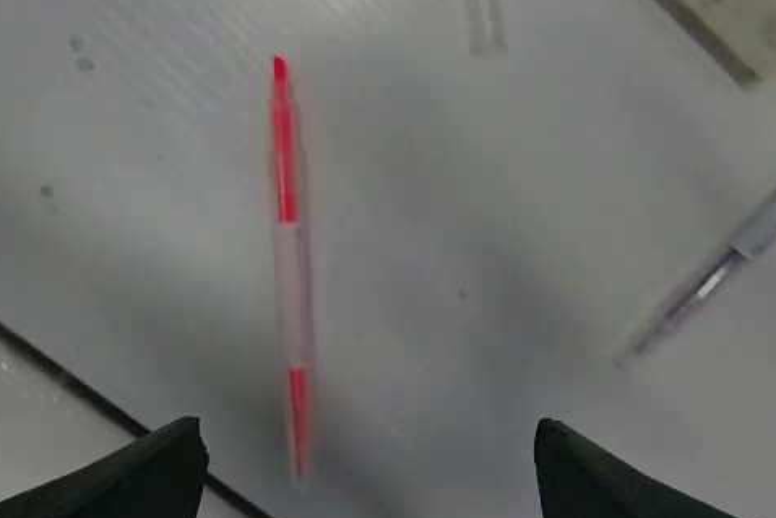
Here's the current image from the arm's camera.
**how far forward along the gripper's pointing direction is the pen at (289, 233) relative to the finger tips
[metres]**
Depth-wise, along the approach, the pen at (289, 233) lies in front of the fingers by 0.074 m.

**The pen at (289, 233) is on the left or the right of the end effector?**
For alignment with the pen at (289, 233), the direction of travel is left.

